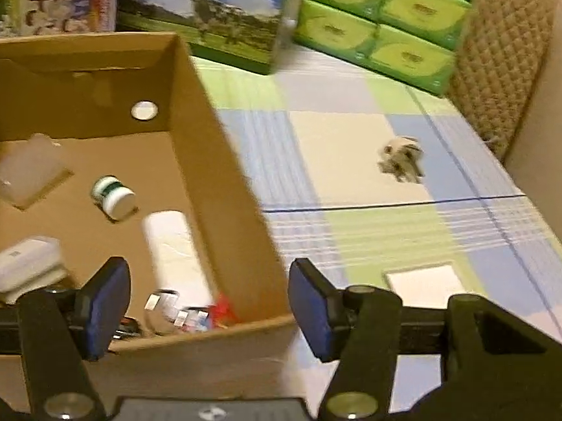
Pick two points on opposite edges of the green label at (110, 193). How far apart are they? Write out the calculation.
Physical span ≈ 4.4 cm
Edge pixels: (99, 180), (129, 216)
Span in the image = √((129 − 99)² + (216 − 180)²) = 47 px
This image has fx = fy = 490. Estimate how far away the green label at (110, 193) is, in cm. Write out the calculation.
Distance = focal length × physical span ÷ span in the image = 490 × 4.4 ÷ 47 = 45.9 cm
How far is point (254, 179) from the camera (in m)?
0.522
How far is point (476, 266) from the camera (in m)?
0.451
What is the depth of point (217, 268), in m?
0.396
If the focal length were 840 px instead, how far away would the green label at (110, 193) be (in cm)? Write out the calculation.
Distance = focal length × physical span ÷ span in the image = 840 × 4.4 ÷ 47 = 78.6 cm
